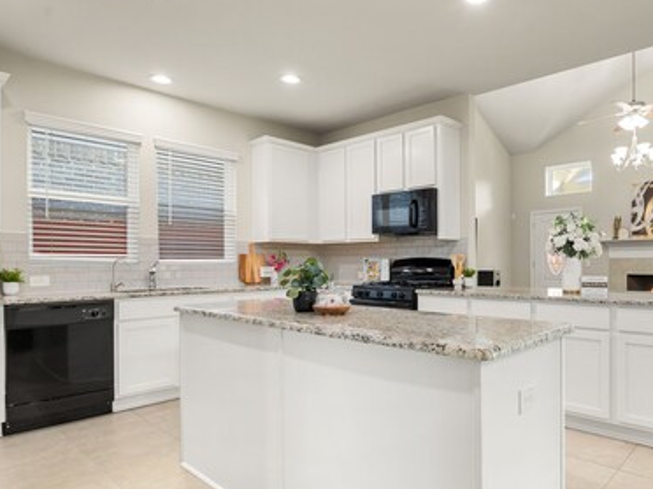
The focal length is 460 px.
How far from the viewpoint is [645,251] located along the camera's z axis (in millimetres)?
6863

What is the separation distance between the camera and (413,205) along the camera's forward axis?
458 cm

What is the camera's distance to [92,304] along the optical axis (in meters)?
3.90

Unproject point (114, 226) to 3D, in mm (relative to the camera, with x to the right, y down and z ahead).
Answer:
(-1883, -146, 4742)

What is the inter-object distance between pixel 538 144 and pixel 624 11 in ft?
19.4

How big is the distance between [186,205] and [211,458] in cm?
312

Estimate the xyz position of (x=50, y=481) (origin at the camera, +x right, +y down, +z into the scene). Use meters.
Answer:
(-1.47, 1.31, 2.82)

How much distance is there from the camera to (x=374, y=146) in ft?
16.9

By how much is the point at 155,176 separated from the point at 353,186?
2000mm

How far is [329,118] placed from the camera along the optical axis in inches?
222

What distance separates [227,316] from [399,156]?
10.2 feet

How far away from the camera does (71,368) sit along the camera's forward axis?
12.5ft

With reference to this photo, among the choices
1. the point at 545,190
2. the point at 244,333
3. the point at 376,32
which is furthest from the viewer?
the point at 545,190

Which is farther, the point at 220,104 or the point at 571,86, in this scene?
the point at 571,86

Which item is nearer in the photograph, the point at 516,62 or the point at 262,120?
the point at 516,62

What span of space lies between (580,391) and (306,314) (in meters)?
2.02

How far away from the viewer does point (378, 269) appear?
514cm

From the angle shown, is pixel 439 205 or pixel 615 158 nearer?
pixel 439 205

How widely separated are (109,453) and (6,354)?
107 centimetres

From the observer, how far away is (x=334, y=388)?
177 centimetres

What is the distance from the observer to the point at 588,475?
89.5 inches

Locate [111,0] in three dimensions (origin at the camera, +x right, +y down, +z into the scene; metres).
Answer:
(-1.32, -1.56, 3.36)

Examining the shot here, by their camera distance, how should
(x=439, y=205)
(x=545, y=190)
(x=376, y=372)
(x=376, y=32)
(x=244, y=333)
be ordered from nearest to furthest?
(x=376, y=372)
(x=244, y=333)
(x=376, y=32)
(x=439, y=205)
(x=545, y=190)
